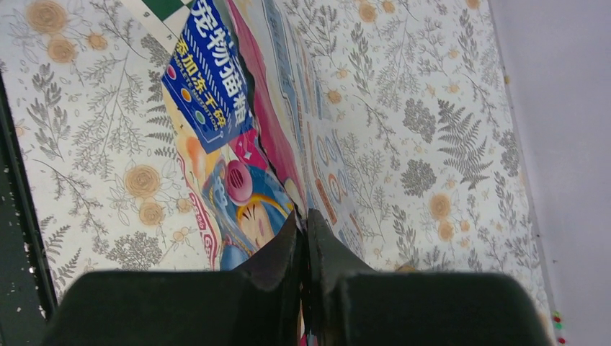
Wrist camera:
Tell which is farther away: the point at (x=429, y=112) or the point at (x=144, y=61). the point at (x=429, y=112)
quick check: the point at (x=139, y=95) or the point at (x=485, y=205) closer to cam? the point at (x=139, y=95)
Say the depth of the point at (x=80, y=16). ~14.4 inches
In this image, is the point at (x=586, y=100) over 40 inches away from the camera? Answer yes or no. no
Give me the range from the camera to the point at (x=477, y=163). ~20.3 inches
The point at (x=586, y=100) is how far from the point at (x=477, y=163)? ~6.6 inches
